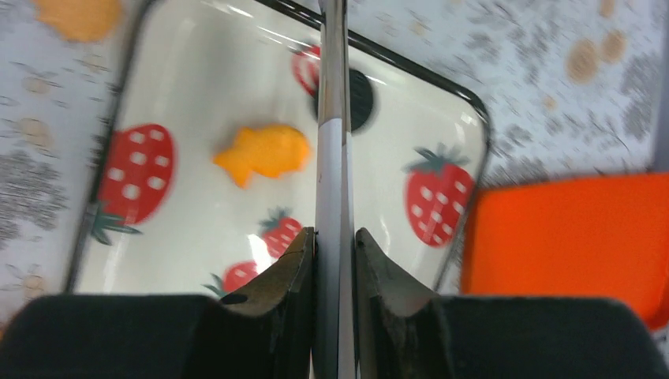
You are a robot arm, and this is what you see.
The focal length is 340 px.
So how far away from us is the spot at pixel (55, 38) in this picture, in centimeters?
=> roughly 19.1 centimeters
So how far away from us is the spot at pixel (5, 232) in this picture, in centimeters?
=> roughly 20.2 centimeters
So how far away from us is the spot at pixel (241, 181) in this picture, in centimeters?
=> roughly 23.2 centimeters
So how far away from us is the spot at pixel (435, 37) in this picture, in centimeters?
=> roughly 26.5 centimeters
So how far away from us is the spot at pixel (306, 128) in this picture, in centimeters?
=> roughly 24.3 centimeters
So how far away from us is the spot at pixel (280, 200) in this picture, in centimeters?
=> roughly 24.8 centimeters
